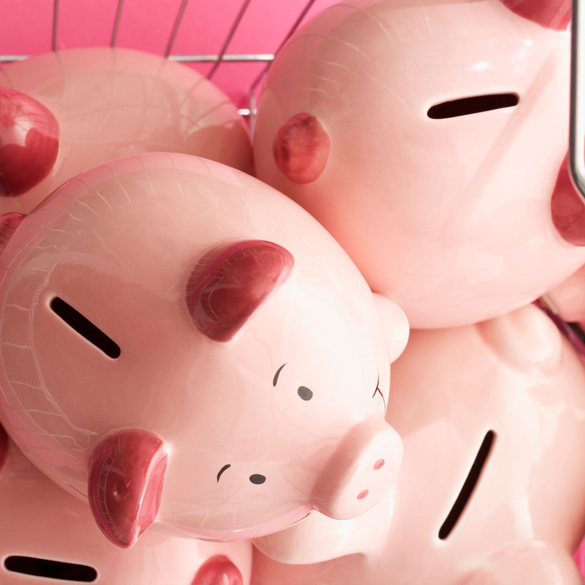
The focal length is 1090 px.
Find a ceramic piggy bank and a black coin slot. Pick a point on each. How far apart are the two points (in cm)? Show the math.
Ceramic piggy bank: at (191, 351), depth ≈ 28.1 cm
Black coin slot: at (467, 485), depth ≈ 34.9 cm
Difference in the image plane ≈ 10.2 cm
Depth difference = 34.9 − 28.1 = 6.8 cm
Straight-line distance = √(difference in the image plane² + depth difference²) = √(10.2² + 6.8²) = 12.3 cm
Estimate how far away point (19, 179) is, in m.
0.340
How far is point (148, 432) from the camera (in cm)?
28.1
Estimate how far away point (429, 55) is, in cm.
31.8
